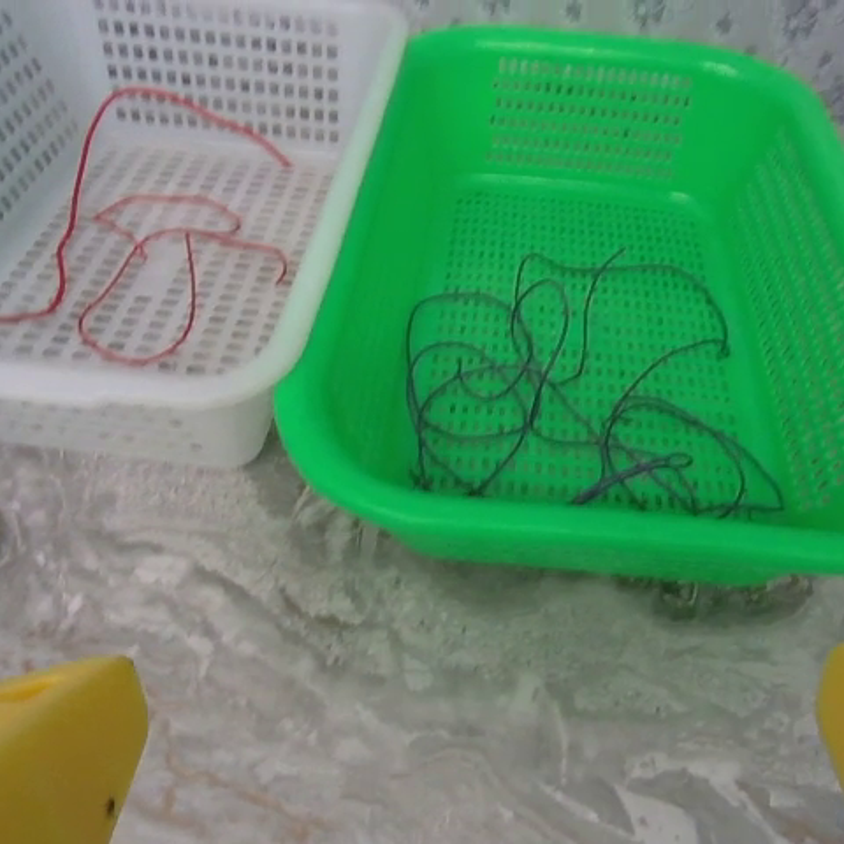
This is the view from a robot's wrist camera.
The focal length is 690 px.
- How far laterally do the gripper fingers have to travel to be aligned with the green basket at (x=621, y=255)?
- Right: 98 millimeters.
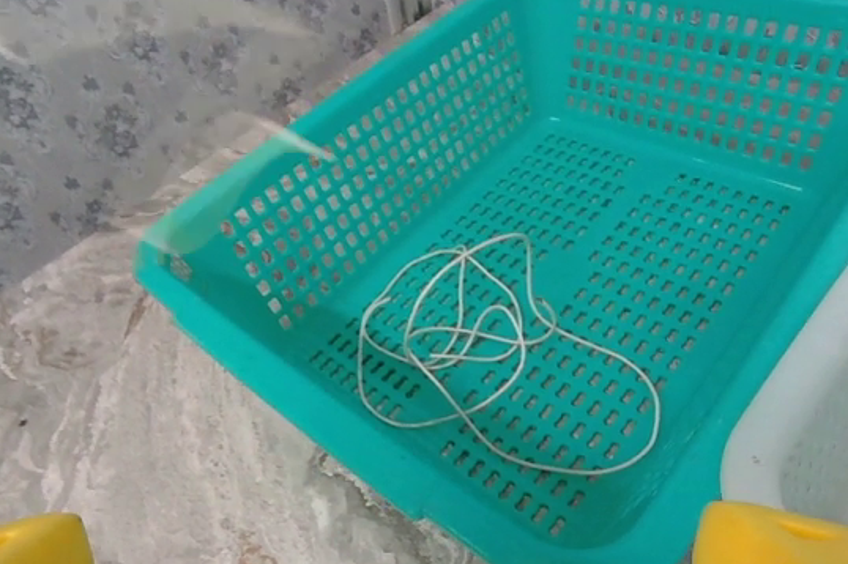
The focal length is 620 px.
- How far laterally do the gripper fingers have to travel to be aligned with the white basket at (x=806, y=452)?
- Right: 136 millimeters.
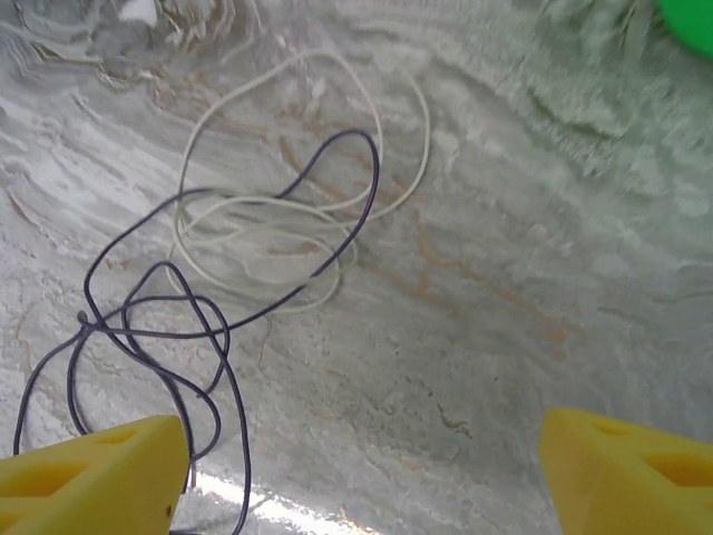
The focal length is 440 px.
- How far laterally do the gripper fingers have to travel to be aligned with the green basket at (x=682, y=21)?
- Right: 115 millimeters.
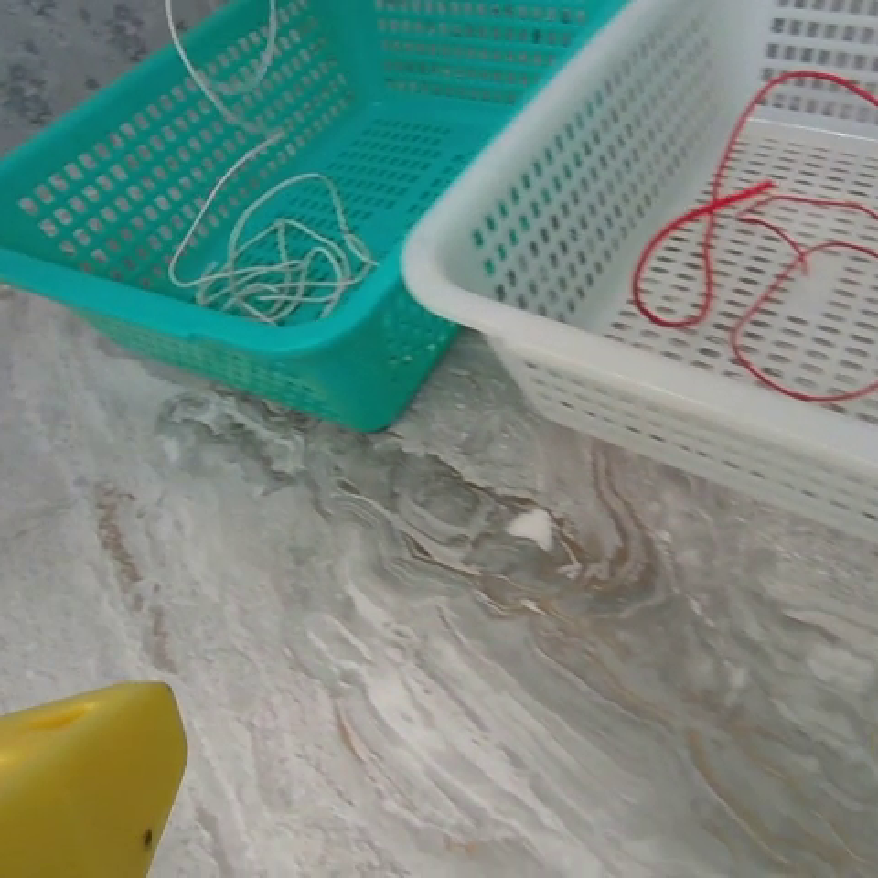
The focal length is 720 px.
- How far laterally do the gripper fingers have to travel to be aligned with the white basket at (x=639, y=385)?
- Right: 34 millimeters.
